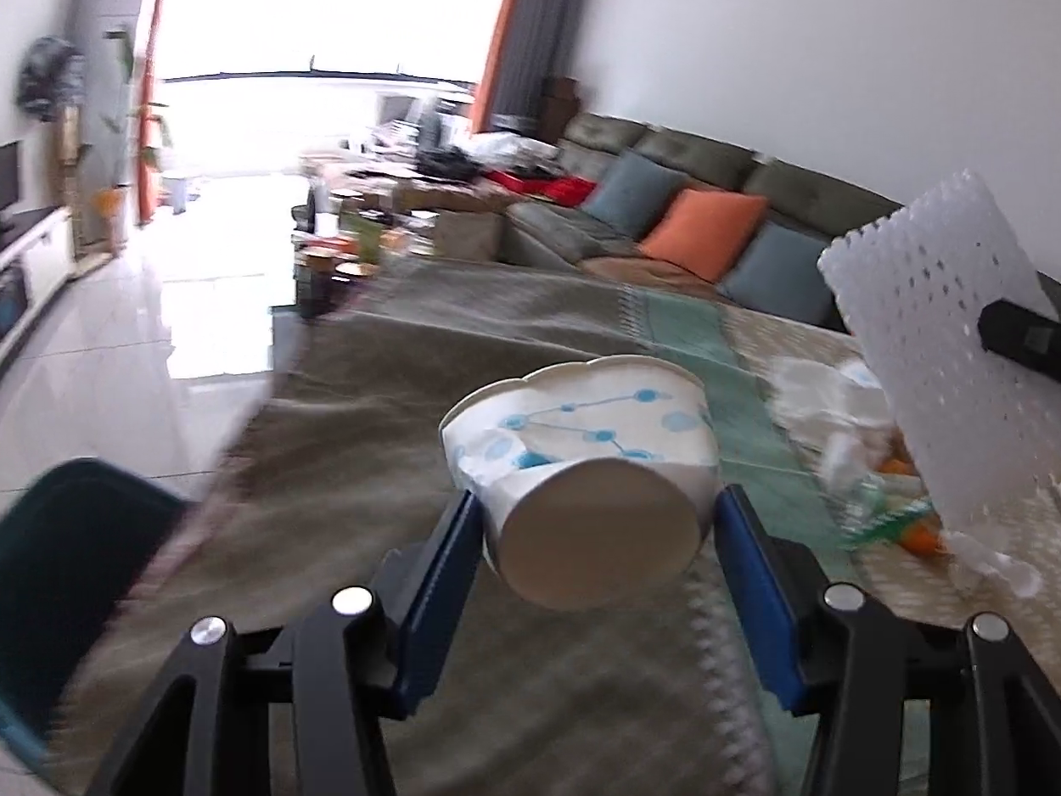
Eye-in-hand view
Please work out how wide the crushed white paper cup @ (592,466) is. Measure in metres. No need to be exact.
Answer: 0.06 metres
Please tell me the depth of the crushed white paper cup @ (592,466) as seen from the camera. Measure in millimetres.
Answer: 108 millimetres
